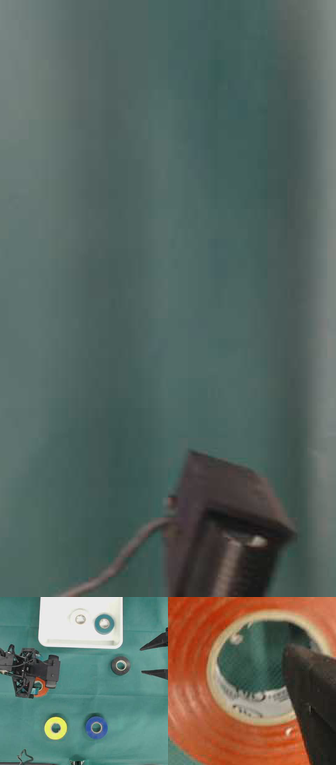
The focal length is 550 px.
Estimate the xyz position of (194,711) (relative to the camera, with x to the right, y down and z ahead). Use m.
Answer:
(-0.017, 0.009, 0.167)

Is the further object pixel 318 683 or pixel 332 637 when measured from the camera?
pixel 332 637

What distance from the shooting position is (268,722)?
0.172m

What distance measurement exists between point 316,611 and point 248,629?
0.085 feet

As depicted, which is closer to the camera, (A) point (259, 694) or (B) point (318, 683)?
(B) point (318, 683)

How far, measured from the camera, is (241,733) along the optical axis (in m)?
0.172

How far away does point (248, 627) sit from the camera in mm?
177

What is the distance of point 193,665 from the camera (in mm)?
162

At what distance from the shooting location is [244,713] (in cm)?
17.1

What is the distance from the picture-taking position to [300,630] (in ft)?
0.589

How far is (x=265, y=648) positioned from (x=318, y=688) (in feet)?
0.150

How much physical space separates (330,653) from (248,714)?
0.031 meters

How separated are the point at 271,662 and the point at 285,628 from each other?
0.040 ft

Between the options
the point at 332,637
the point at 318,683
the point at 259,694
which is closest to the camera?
the point at 318,683

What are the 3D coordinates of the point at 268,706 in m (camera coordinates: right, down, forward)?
(0.005, 0.008, 0.177)

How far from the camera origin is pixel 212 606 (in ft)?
0.513

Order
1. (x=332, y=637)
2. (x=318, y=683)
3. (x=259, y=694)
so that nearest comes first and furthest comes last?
1. (x=318, y=683)
2. (x=332, y=637)
3. (x=259, y=694)

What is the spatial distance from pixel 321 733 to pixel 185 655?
4.5 cm

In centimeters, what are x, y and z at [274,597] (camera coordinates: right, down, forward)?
(0.6, -2.4, 15.7)

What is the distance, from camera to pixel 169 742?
0.621 ft

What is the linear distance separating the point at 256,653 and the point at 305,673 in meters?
0.036

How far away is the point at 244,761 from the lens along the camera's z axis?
175 millimetres
